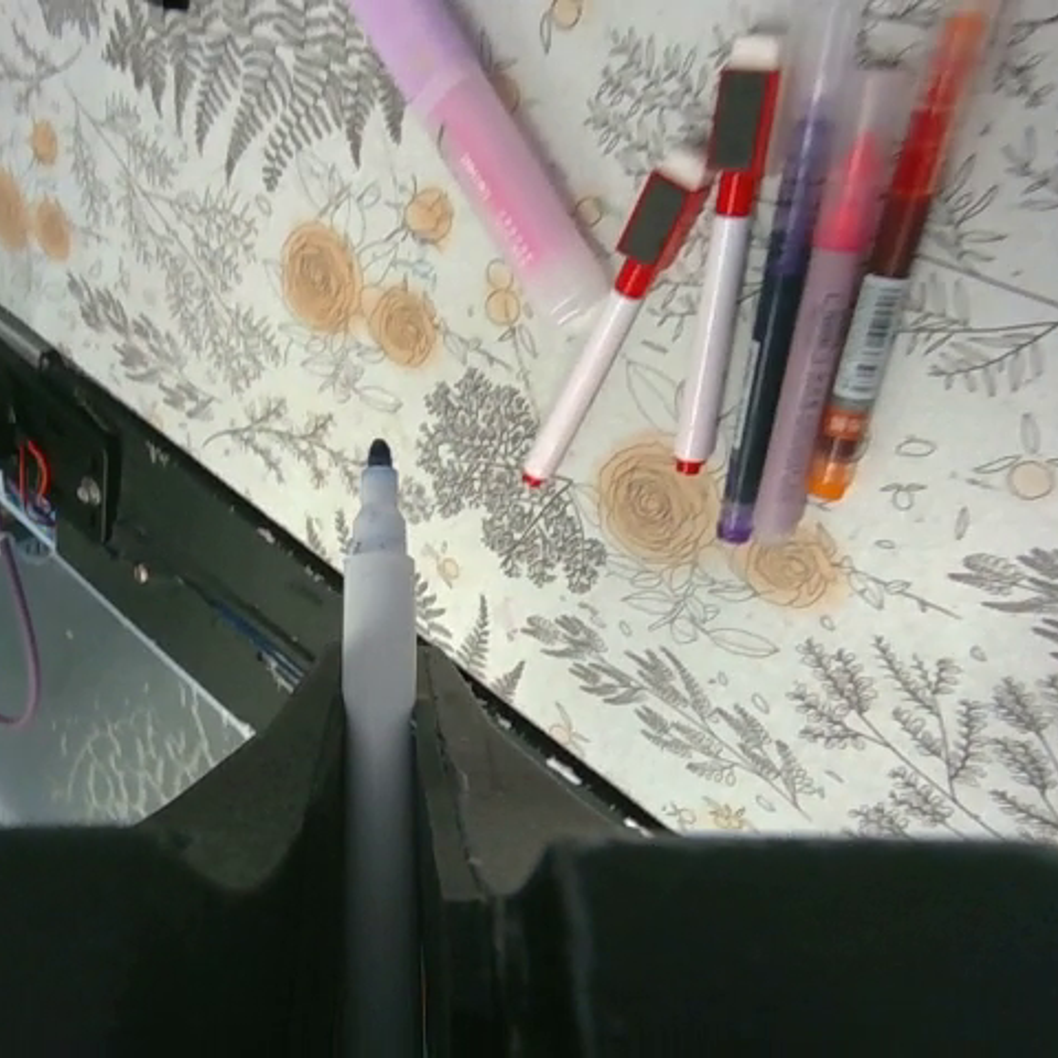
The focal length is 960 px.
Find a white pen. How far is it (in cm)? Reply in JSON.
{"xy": [671, 203], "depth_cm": 24.2}
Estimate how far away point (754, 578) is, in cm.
27.8
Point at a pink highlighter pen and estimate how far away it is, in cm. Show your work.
Position in the image: (424, 42)
Endpoints: (452, 168), (518, 128)
Apparent size = sqrt((518 - 452)^2 + (168 - 128)^2) = 77 px
Physical size: about 2.1 cm
Depth = focal length * physical size / apparent size = 960 * 2.1 / 77 = 26.2 cm
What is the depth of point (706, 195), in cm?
24.5
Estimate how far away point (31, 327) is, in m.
0.492
